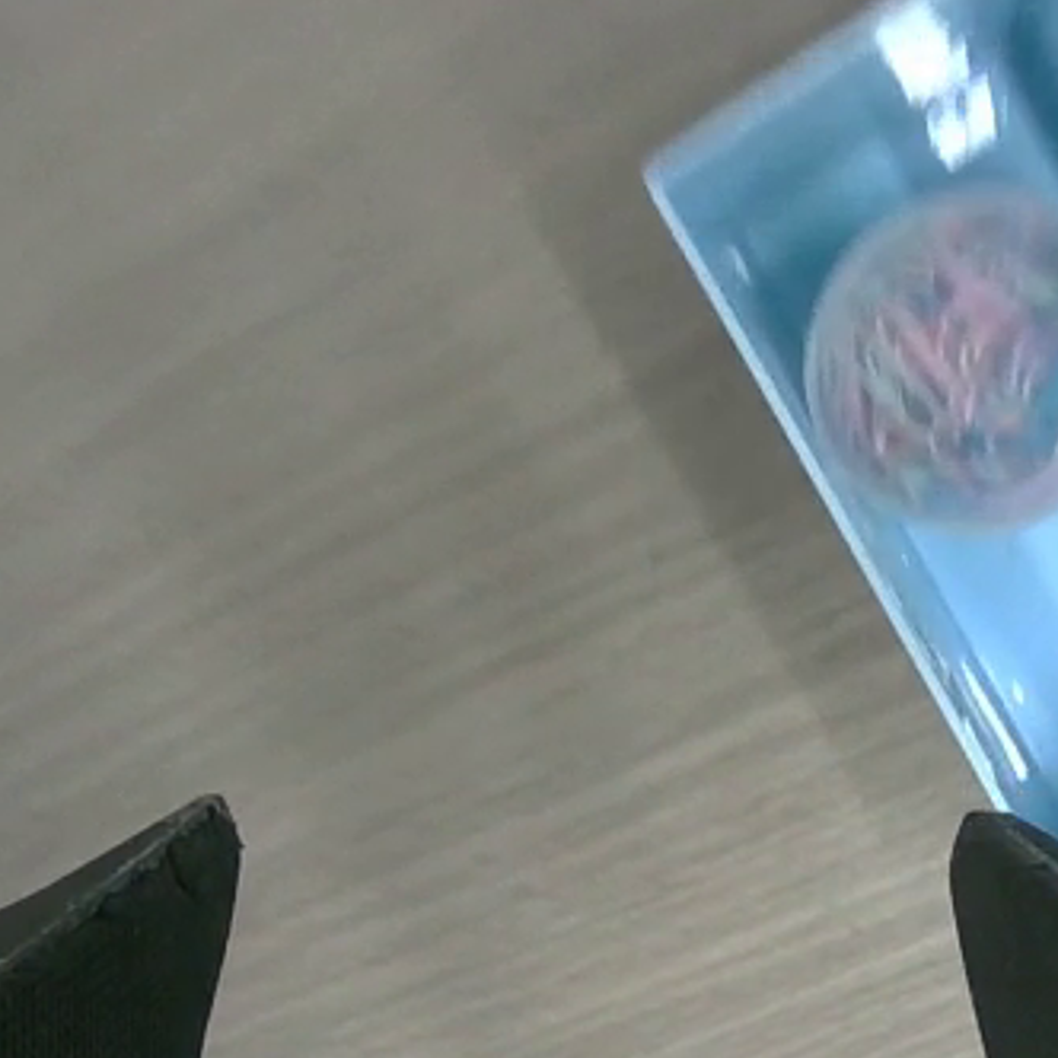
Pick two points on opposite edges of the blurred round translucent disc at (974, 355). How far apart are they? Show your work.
Actual size ~ 6.1 cm
Edges: (902, 212), (1051, 508)
Apparent size = sqrt((1051 - 902)**2 + (508 - 212)**2) = 331 px
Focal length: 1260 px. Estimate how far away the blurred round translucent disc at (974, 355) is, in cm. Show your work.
Distance from the camera = focal length * actual size / apparent size = 1260 * 6.1 / 331 = 23.2 cm
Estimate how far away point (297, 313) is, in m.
0.305
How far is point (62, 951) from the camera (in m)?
0.101
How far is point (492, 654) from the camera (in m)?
0.311
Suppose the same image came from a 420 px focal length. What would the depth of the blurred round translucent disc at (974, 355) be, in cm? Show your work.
Distance from the camera = focal length * actual size / apparent size = 420 * 6.1 / 331 = 7.7 cm
